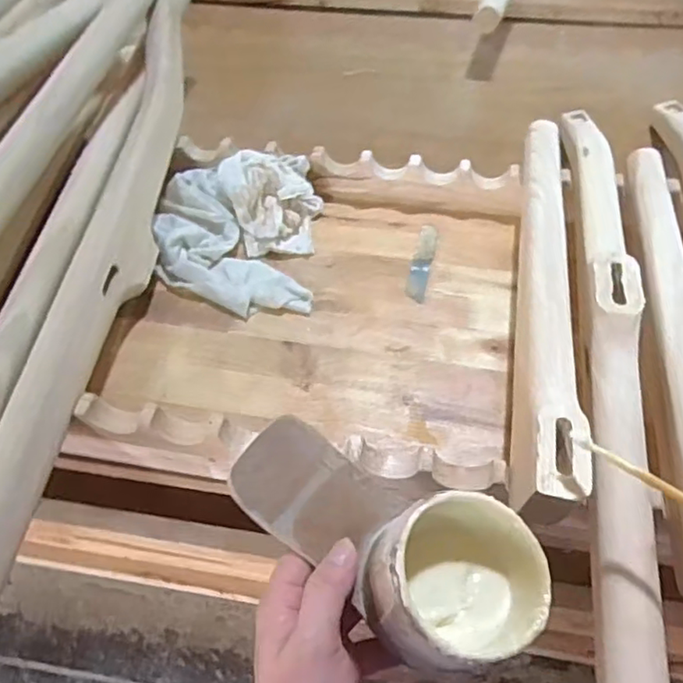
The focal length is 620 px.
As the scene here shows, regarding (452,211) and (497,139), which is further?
(497,139)

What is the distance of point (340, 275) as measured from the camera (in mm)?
592

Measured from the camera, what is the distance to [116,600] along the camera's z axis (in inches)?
23.76

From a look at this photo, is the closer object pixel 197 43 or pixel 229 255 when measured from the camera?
pixel 229 255

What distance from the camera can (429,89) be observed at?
0.846m

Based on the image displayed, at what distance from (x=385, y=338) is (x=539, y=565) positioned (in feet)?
0.882

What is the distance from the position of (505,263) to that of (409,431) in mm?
213

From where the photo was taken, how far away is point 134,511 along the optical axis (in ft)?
1.776

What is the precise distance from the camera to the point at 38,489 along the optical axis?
0.411m

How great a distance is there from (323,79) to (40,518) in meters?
0.657

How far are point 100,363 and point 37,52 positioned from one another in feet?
1.032

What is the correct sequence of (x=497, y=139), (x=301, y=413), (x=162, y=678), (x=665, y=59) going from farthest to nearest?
(x=665, y=59) > (x=497, y=139) > (x=162, y=678) > (x=301, y=413)

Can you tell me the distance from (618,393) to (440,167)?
401 mm

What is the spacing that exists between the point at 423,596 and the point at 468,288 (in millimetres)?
323

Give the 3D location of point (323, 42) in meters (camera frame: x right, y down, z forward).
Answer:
(-0.027, -0.448, 0.933)

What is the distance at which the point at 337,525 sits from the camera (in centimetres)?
34.2

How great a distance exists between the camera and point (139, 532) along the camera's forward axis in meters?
0.548

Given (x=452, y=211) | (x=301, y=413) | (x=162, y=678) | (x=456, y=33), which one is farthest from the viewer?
(x=456, y=33)

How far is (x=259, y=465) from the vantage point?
0.346 meters

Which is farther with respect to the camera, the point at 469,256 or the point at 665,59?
the point at 665,59

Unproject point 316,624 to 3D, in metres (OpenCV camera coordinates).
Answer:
(-0.012, 0.134, 0.294)

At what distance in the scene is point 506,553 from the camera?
0.321 m

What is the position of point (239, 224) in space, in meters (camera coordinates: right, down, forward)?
(-0.101, -0.117, 0.619)
